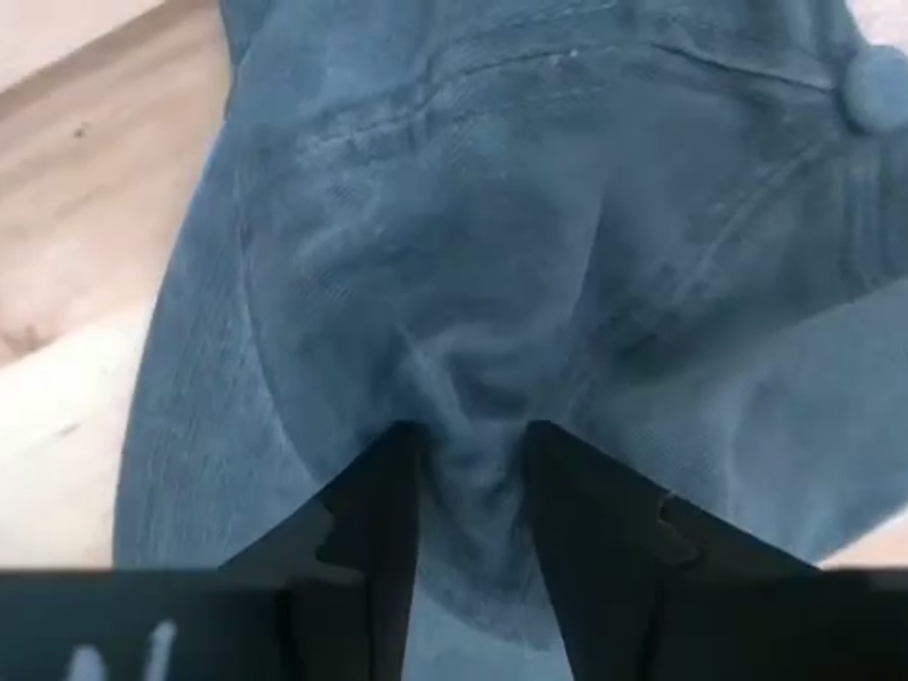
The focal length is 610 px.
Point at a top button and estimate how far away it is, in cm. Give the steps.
Pixel: (882, 86)
Edge pixels: (881, 46), (881, 133)
Size in pixels = 133 - 46 = 87 px
Real size ≈ 1.5 cm
Distance from the camera = focal length · real size / size in pixels = 610 · 1.5 / 87 = 10.5 cm
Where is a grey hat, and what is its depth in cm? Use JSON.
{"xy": [606, 216], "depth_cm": 11.4}
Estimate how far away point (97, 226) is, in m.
0.13
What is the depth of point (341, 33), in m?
0.11
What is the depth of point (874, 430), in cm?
11.1
